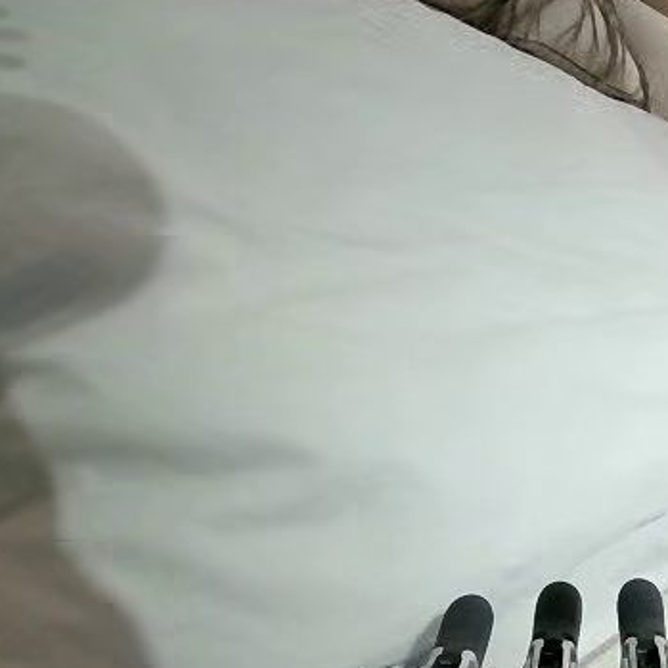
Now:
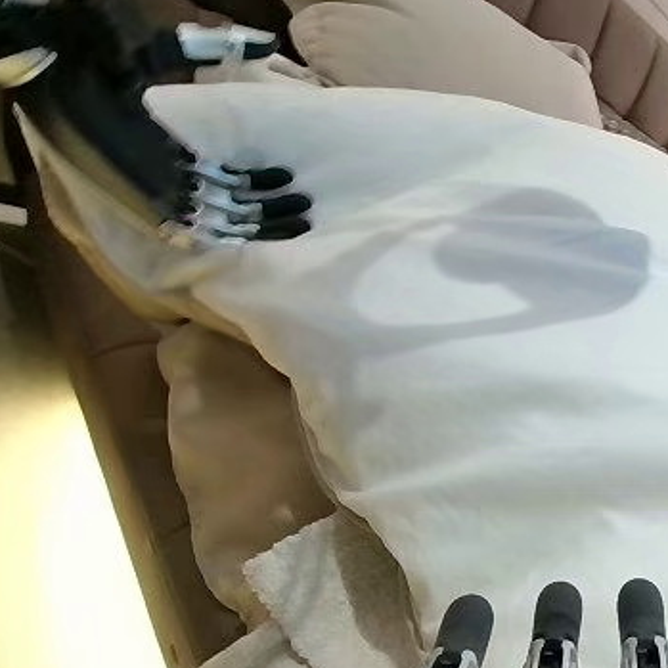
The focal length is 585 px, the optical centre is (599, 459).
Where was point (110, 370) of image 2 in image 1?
out of view
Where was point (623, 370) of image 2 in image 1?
[122, 335]
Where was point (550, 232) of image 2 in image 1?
[115, 169]
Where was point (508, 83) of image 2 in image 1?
out of view
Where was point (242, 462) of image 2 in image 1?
out of view
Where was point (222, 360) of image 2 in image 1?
out of view
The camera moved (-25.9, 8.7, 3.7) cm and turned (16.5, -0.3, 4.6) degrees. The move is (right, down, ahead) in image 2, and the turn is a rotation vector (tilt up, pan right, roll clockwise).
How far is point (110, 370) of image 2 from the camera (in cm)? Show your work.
Match in image 1: out of view, so can't triangulate
Depth ≈ 47.1 cm
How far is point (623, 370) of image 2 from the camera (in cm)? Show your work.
Match in image 1: (122, 335)
Lens distortion: small
Without the rotation = (122, 335) rotated by (-16.5, 0.3, -4.6) degrees = (130, 543)
Parallax in x = 130 - 623 = -493 px
Pixels from centre = 130 - 599 = -469 px
Depth = (focal length * move right - pixels from centre * move ahead) / parallax = (585 * (-25.9) - (-469) * 3.7) / (-493) = (-15151.5 - (-1735.3)) / (-493) = -13416.2 / (-493) = 27.2 cm
